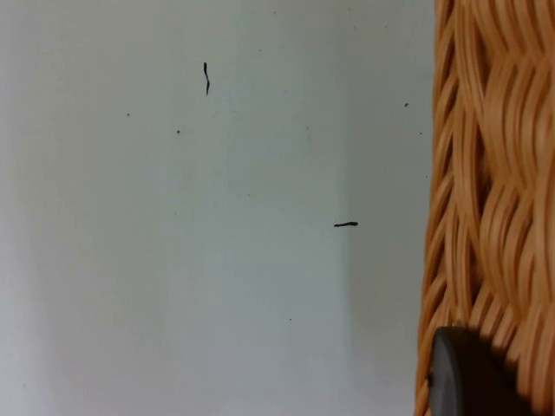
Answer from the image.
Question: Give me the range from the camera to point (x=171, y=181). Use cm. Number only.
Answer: 23.6

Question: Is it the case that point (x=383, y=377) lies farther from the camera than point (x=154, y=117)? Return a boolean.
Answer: True

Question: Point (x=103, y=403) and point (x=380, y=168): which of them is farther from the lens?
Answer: point (x=380, y=168)

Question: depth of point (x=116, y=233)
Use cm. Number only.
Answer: 22.9

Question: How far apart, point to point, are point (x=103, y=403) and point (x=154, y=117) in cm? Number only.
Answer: 12.7

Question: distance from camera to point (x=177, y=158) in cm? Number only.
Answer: 23.6

